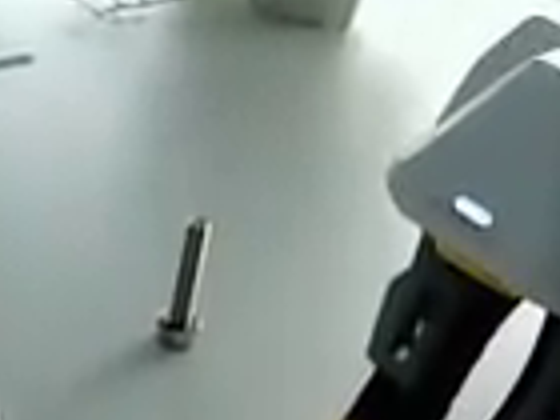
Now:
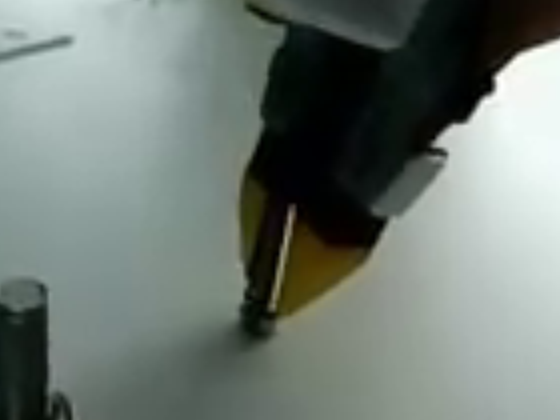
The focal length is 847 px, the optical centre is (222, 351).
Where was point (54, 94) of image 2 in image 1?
[11, 111]
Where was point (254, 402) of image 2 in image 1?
[164, 412]
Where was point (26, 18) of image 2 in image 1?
out of view
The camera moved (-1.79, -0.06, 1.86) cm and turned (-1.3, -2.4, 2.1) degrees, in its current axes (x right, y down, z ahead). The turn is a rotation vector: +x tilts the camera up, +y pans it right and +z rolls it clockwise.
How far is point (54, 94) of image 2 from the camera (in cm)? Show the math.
Same point in image 1: (11, 111)
Lens distortion: too large to triangulate
Depth ≈ 55.1 cm
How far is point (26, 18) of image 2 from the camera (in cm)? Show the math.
Same point in image 1: out of view, so can't triangulate
Depth ≈ 68.3 cm
